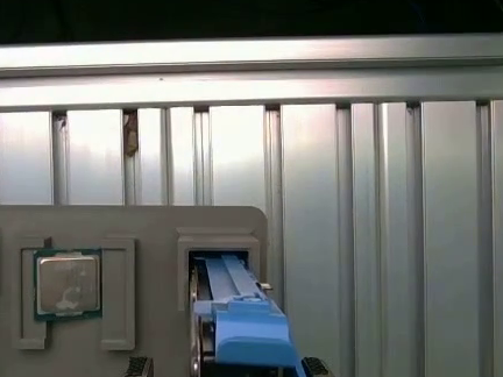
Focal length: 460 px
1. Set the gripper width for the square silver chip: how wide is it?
3.2 cm
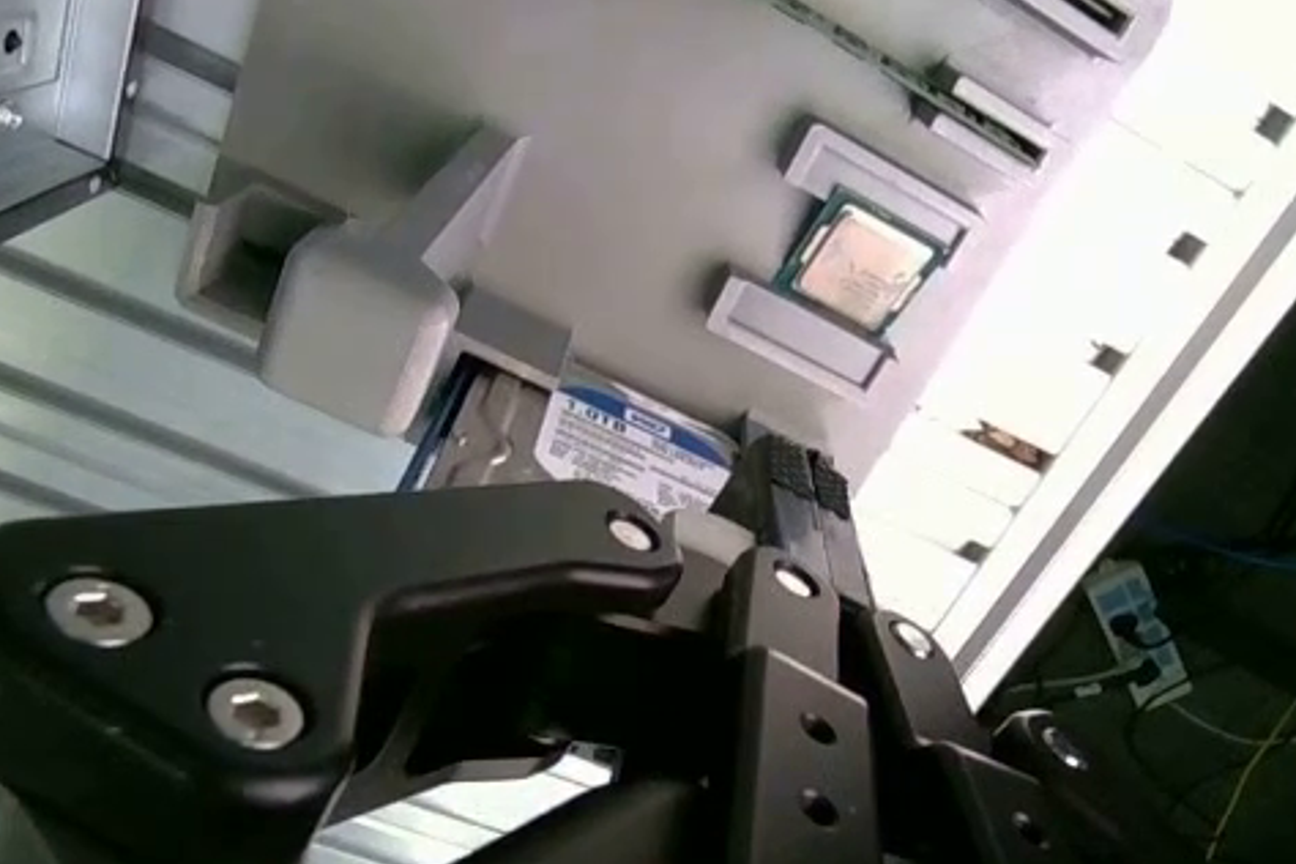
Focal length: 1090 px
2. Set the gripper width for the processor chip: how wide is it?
3.7 cm
